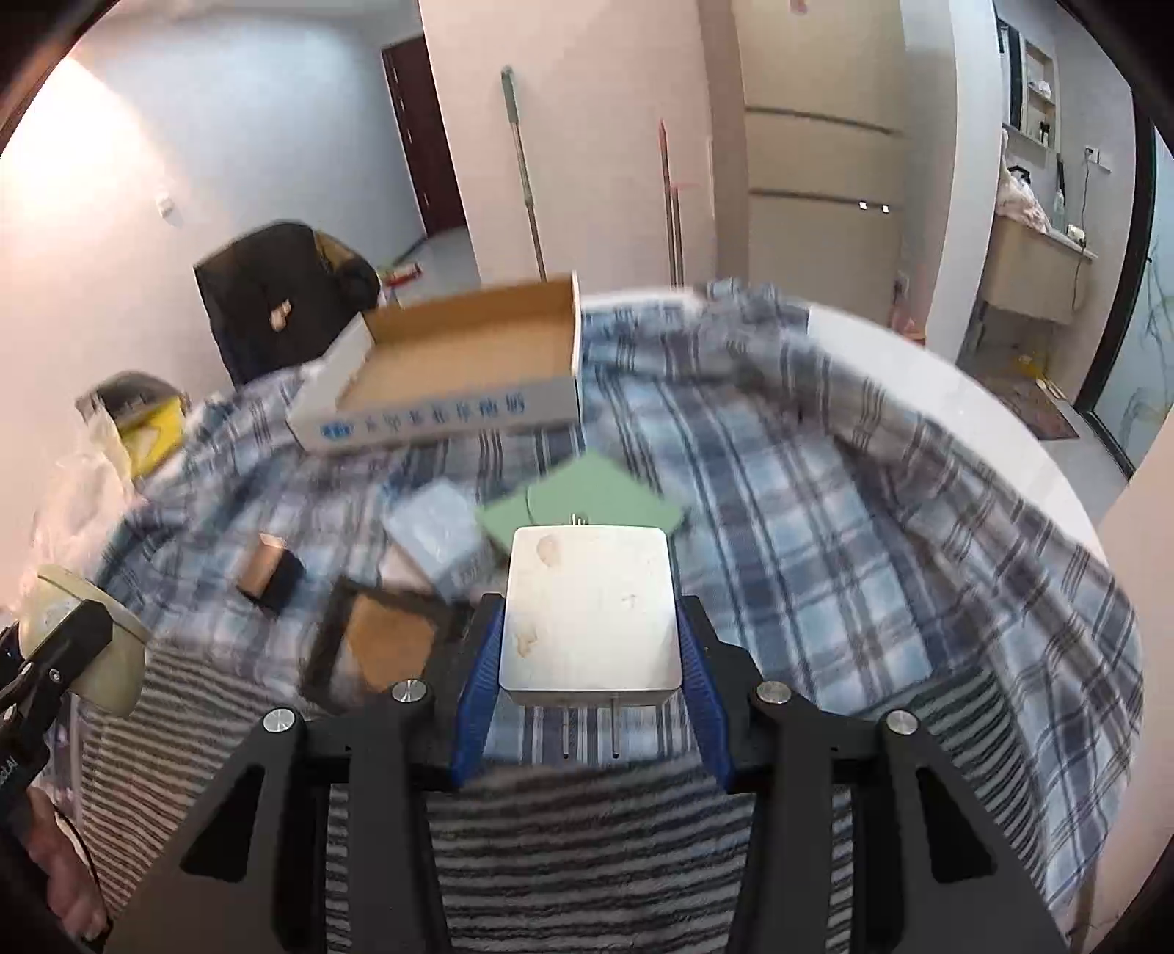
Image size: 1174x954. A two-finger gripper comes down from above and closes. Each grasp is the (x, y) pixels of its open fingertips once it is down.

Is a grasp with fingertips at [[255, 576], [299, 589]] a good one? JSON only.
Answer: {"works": true}

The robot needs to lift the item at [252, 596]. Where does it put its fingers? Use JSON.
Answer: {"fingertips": [[254, 636], [296, 535]]}

